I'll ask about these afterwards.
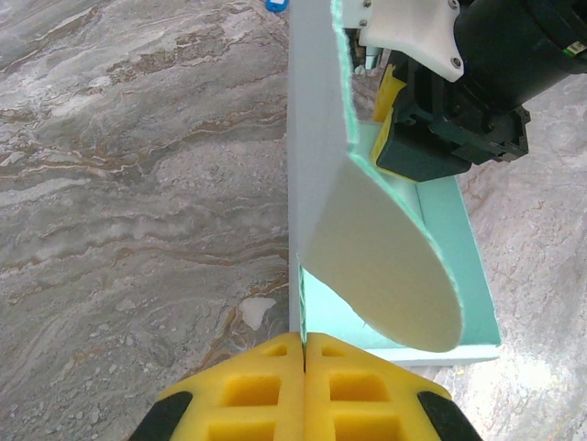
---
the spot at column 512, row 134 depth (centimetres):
18.6
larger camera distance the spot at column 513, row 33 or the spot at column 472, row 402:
spot at column 472, row 402
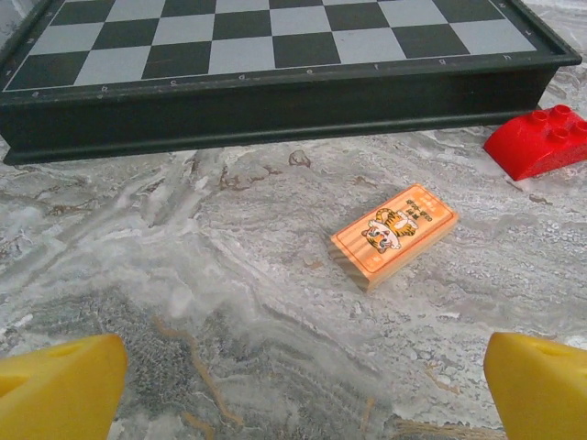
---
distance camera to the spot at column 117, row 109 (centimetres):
20.9
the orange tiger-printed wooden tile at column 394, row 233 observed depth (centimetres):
17.3
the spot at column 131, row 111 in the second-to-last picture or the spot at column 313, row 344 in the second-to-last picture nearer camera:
spot at column 313, row 344 in the second-to-last picture
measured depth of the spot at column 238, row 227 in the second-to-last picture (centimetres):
24.5
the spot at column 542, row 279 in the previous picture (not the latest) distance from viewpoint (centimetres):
25.1
